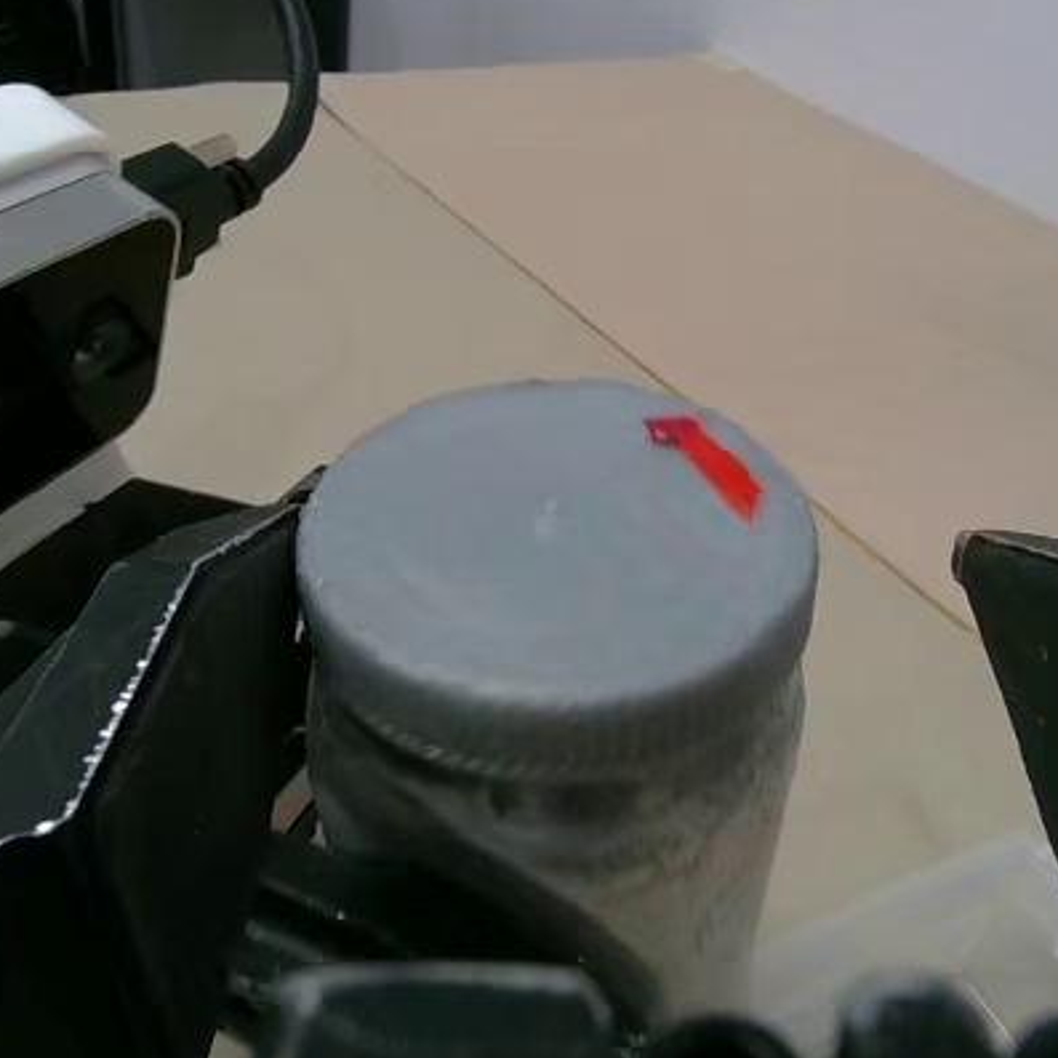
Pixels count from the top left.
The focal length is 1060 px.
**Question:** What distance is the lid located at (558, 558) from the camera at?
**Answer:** about 3.6 in

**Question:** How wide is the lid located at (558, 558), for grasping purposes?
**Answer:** about 1.8 in

